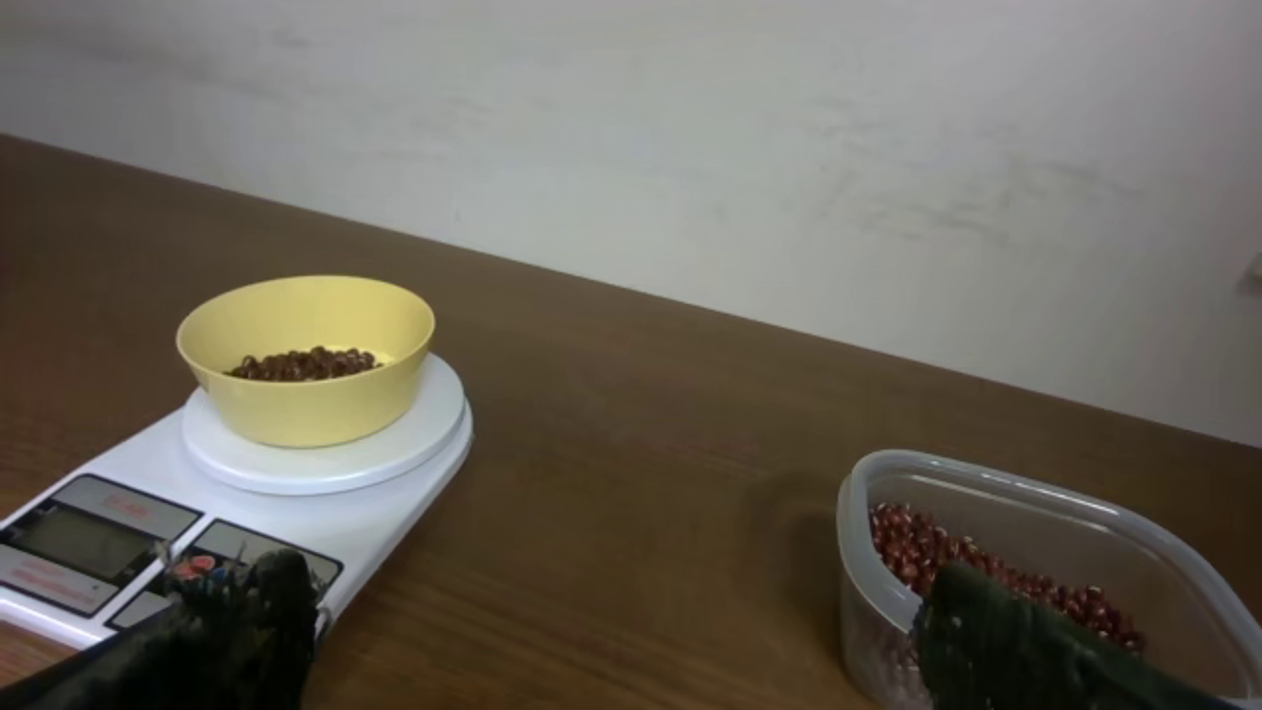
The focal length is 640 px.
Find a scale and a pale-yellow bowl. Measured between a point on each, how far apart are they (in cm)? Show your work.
Scale: pixel (211, 492), depth ≈ 29.8 cm
Pale-yellow bowl: pixel (336, 312), depth ≈ 37.7 cm
Offset in the image plane ≈ 9.2 cm
Depth offset = 37.7 - 29.8 = 7.9 cm
Distance = √(offset in the image plane² + depth offset²) = √(9.2² + 7.9²) = 12.1 cm
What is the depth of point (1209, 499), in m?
0.466
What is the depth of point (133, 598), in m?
0.253
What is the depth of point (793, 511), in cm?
38.6
